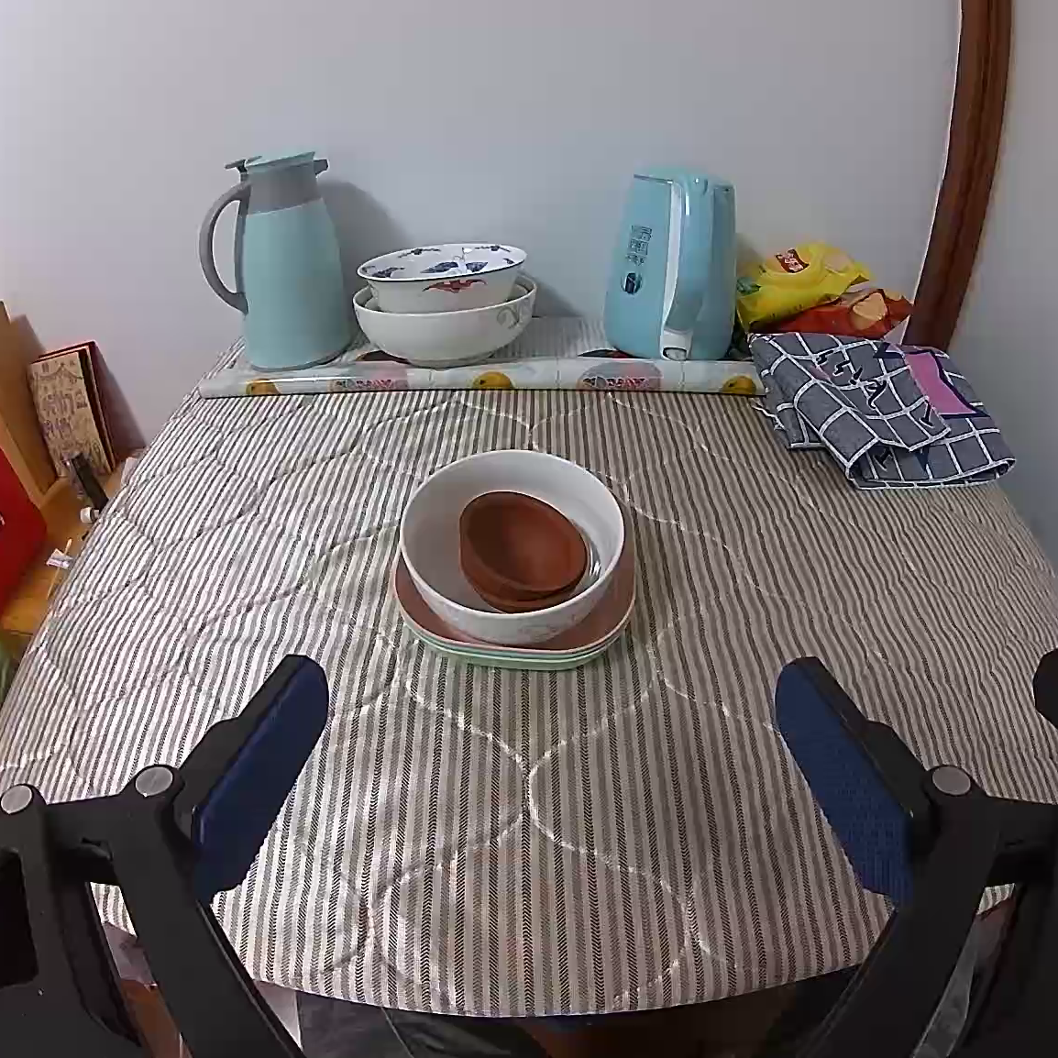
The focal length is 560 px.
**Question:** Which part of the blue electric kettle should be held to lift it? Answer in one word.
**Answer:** Handle

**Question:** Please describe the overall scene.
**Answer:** A table holds a central stack of dishes, with small brown bowls nested in a white bowl on top of some plates. Along the back are a pale blue-green jug, two stacked white bowls, a light blue kettle, bright snack packets, a long patterned roll and a folded checked cloth. Two dark gripper arms with blue pads reach in from the front.

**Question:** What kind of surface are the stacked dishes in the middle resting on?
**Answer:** They are resting on a table covered with a striped, quilted cloth.

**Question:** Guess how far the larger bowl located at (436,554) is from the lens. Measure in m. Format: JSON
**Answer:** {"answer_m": 0.307}

